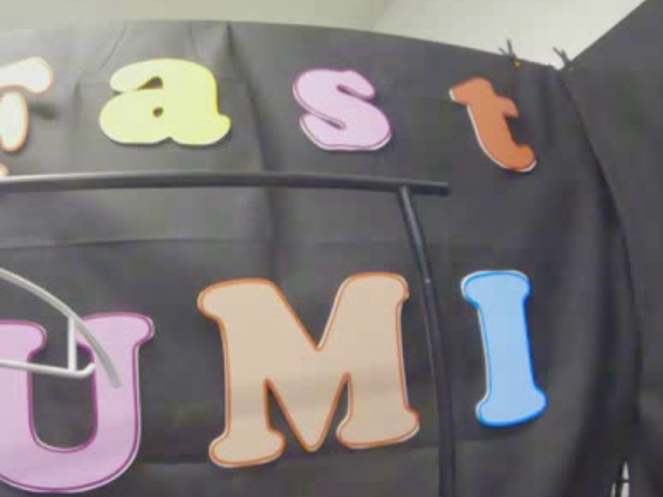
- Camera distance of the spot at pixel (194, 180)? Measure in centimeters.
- 51.5 cm.
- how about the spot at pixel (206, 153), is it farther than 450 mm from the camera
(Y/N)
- Y.
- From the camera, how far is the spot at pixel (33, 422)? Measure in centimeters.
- 64.8 cm.
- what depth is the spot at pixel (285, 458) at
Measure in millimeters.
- 745 mm.
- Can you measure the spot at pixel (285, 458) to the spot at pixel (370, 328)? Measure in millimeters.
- 265 mm.
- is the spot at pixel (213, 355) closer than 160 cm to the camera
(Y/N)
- Y.
